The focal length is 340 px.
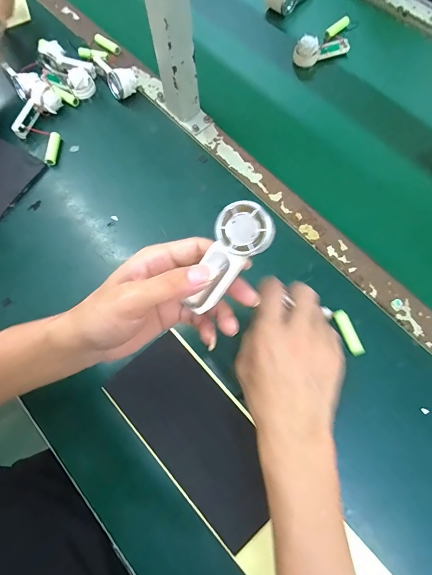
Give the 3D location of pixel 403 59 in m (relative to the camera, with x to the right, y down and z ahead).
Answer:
(0.319, -0.388, 0.587)

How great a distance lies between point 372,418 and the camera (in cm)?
39.2

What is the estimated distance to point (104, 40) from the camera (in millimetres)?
601

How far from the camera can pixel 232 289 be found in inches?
11.64

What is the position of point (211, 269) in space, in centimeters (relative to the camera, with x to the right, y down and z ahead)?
(-0.3, -1.4, 25.8)

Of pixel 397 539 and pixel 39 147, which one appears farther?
pixel 39 147

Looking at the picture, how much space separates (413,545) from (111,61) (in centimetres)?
77.9

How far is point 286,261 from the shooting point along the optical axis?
1.468ft

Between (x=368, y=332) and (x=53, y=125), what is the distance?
569mm

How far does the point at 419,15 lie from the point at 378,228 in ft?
1.246

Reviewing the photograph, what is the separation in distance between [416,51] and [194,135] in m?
0.416

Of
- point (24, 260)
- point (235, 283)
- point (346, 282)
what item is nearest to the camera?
point (235, 283)

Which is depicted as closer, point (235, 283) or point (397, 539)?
point (235, 283)

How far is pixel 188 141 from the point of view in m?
0.526

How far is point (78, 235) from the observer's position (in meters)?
0.491

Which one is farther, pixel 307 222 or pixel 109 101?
pixel 109 101

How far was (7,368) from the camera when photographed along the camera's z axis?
297 mm

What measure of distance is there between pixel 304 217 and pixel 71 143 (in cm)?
38.6

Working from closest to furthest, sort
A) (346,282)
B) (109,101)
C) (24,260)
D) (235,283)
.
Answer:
(235,283) → (346,282) → (24,260) → (109,101)

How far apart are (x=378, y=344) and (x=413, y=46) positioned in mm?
538

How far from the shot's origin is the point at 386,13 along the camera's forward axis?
61.9 cm

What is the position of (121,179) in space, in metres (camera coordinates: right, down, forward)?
(-0.142, -0.162, 0.517)

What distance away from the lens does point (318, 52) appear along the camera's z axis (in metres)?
0.565
